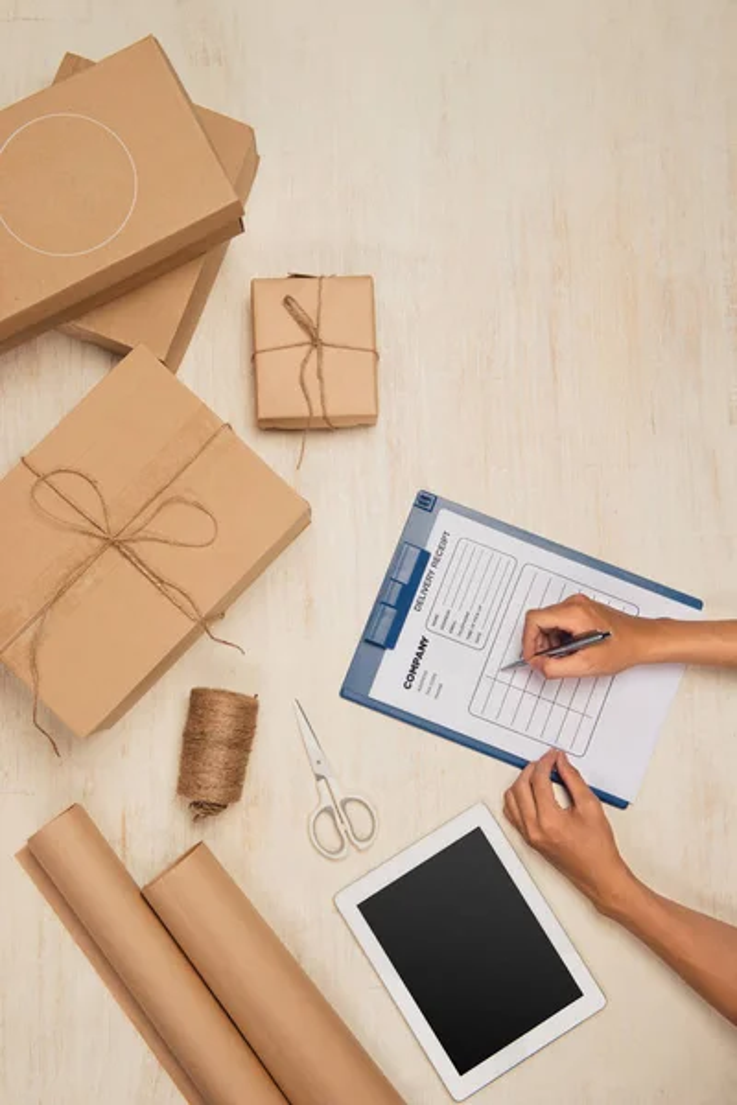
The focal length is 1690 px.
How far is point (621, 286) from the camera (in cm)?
185.0
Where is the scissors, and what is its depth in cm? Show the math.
Position in the image: (332, 802)
Opposite edges: (295, 698), (347, 853)
Span in the image = √((347 - 295)² + (853 - 698)²) = 163 px
Real span ≈ 16.7 cm
Depth = focal length · real span / span in the image = 1690 · 16.7 / 163 = 173.1 cm
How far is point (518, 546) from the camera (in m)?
1.790
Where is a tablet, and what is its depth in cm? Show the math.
Position in the image: (468, 953)
Opposite edges: (413, 846), (527, 1056)
Span in the image = √((527 - 413)² + (1056 - 846)²) = 239 px
Real span ≈ 24.3 cm
Depth = focal length · real span / span in the image = 1690 · 24.3 / 239 = 171.8 cm
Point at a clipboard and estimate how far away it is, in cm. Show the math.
Position in the image: (500, 641)
Opposite edges: (386, 579), (658, 730)
Span in the image = √((658 - 386)² + (730 - 579)²) = 311 px
Real span ≈ 32.7 cm
Depth = focal length · real span / span in the image = 1690 · 32.7 / 311 = 177.7 cm
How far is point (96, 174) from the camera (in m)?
1.651
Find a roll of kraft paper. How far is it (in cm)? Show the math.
Position in the image: (264, 988)
Opposite edges: (170, 868), (358, 1104)
Span in the image = √((358 - 170)² + (1104 - 868)²) = 302 px
Real span ≈ 29.1 cm
Depth = focal length · real span / span in the image = 1690 · 29.1 / 302 = 162.8 cm
